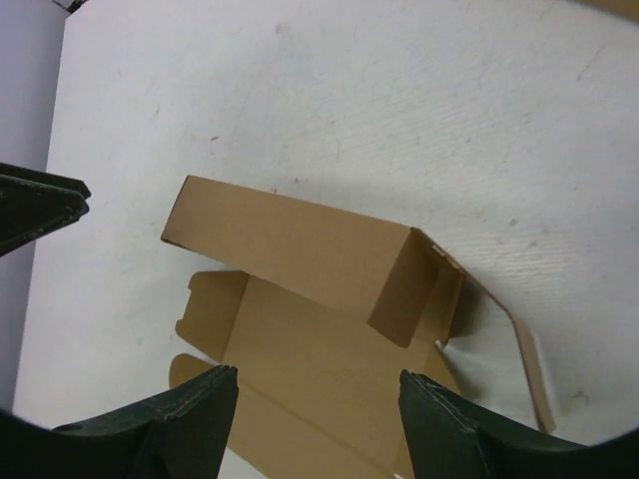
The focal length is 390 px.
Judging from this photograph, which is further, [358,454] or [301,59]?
[301,59]

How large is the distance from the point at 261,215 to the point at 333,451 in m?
0.178

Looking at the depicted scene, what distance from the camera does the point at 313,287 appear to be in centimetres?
19.2

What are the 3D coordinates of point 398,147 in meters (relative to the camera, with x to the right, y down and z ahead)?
(0.061, -0.068, 0.295)

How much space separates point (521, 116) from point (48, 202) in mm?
286

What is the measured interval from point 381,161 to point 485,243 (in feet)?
0.326

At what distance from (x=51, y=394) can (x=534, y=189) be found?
1.935 feet

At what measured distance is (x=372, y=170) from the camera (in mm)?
303

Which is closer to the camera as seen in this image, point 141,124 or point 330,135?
point 330,135

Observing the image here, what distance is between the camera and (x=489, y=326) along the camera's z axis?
0.239 metres

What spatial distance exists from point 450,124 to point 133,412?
0.264 meters

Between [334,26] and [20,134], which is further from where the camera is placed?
[20,134]

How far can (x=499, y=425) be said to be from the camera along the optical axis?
3.07 inches

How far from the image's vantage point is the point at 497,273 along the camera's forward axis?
24.2 cm

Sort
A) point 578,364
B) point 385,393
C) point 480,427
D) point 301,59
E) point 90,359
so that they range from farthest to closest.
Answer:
point 90,359
point 301,59
point 385,393
point 578,364
point 480,427

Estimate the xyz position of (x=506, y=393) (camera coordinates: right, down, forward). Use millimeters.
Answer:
(111, 91, 228)

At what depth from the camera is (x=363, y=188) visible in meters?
0.305

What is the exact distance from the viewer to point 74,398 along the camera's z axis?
470 millimetres

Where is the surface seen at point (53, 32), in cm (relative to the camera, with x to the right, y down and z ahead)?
(-48.0, -37.4, 70.6)

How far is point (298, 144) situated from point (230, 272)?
0.430 ft

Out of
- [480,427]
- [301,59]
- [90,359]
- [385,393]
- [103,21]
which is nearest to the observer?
[480,427]

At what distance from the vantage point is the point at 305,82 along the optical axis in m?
0.357

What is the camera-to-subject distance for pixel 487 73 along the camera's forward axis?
268mm
